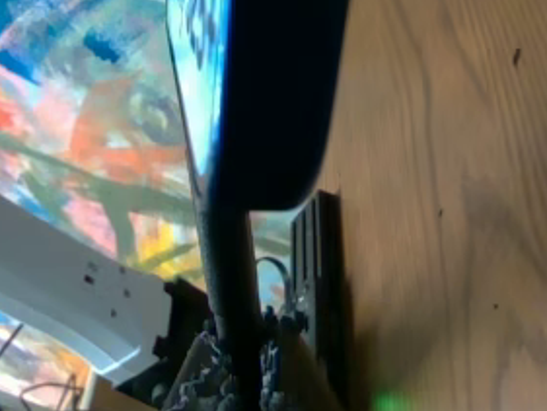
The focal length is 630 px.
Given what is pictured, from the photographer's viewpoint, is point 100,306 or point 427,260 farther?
point 427,260

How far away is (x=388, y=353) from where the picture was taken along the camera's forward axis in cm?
47.5

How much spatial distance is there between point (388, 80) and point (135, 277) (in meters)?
0.313

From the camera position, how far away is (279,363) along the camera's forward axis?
3.11 inches

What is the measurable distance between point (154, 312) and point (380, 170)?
242 millimetres

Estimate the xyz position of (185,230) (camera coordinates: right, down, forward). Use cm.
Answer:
(-17.8, 5.0, 128.0)

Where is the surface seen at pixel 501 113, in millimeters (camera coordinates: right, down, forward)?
(153, -62, 433)

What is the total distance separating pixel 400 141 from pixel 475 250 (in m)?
0.160

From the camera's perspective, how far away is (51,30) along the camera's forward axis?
93.2 cm

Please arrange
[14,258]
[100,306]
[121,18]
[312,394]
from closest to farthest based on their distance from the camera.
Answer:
[312,394] → [14,258] → [100,306] → [121,18]

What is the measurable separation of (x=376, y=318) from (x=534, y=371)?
167mm

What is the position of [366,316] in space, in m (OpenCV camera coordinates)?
(0.073, 0.087, 0.519)

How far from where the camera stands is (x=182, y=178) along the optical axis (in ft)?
3.831

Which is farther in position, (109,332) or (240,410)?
(109,332)

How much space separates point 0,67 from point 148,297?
2.327 ft

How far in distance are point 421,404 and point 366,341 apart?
91 mm

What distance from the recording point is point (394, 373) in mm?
463

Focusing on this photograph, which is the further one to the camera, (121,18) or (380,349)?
(121,18)

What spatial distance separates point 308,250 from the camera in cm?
60.7

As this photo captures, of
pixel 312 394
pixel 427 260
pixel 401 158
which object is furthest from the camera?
pixel 401 158

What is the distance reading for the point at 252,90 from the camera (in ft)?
0.168

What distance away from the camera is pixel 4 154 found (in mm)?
1144

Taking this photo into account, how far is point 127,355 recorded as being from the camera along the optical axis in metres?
0.436
